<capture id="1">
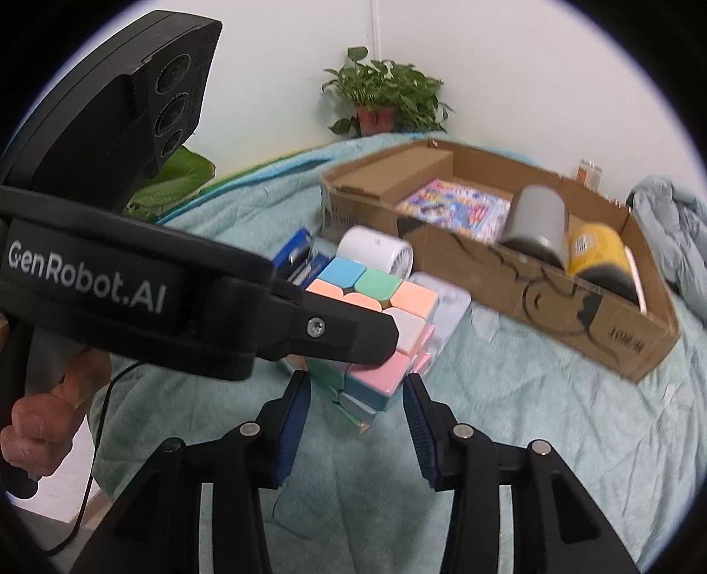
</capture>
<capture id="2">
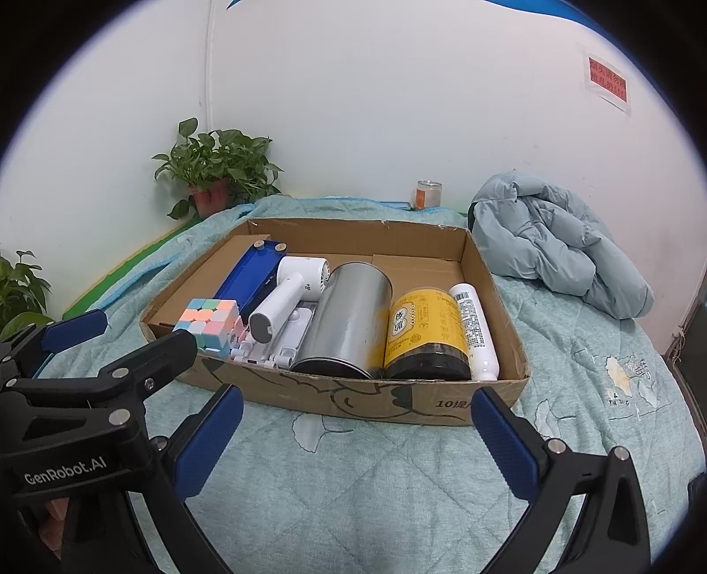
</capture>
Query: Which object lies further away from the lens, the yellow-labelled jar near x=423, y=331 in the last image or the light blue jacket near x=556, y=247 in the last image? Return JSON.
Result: {"answer": "light blue jacket"}
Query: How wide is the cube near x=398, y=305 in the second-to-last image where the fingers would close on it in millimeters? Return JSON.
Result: {"answer_mm": 20}
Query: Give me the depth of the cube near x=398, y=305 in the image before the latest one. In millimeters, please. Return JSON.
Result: {"answer_mm": 125}
